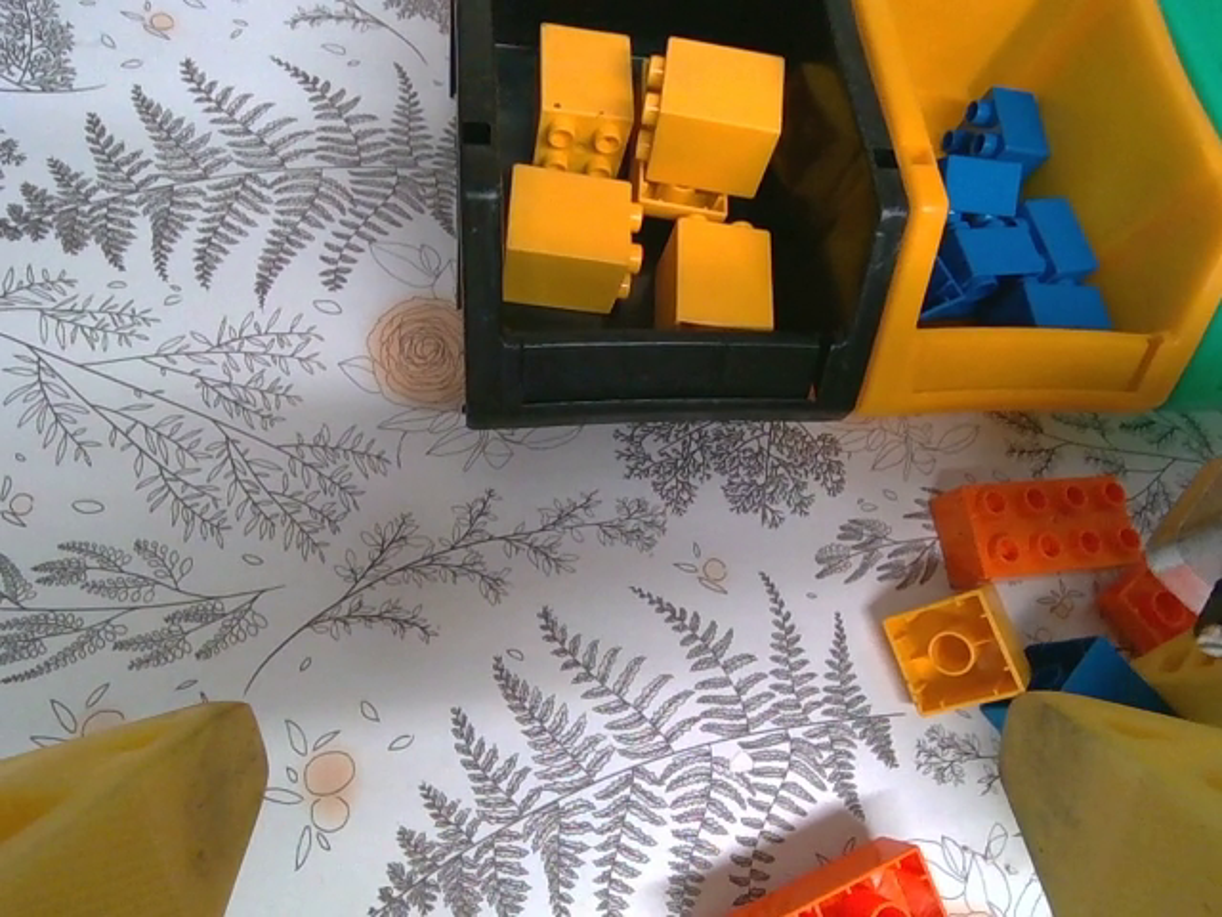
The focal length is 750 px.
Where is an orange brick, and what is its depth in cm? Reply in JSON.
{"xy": [1138, 606], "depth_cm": 25.1}
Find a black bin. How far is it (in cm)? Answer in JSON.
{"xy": [829, 201], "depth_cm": 22.5}
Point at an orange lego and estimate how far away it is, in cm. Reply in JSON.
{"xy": [1016, 530], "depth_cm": 24.4}
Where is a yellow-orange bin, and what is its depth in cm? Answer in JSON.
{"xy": [1135, 163], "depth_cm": 25.6}
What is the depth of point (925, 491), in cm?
26.5
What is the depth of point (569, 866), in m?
0.203
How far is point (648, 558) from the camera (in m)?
0.236
